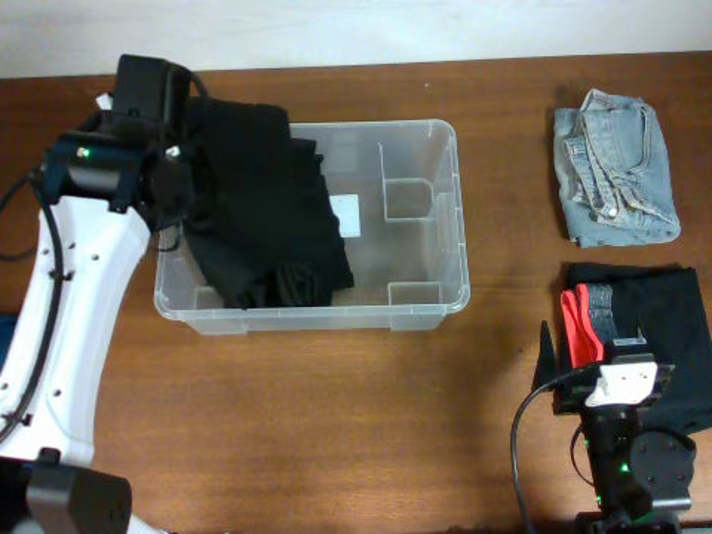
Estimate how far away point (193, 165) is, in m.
0.667
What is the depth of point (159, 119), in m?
0.555
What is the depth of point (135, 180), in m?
0.478
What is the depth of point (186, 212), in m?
0.669
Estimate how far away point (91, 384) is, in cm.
45.5
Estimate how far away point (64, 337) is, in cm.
43.8
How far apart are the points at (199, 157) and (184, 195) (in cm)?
5.6
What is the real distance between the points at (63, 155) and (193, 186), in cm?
19.0
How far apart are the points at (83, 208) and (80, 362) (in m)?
0.108
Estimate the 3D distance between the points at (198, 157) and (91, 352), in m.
0.272
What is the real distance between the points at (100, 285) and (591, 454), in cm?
52.1
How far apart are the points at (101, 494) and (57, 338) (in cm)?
10.6
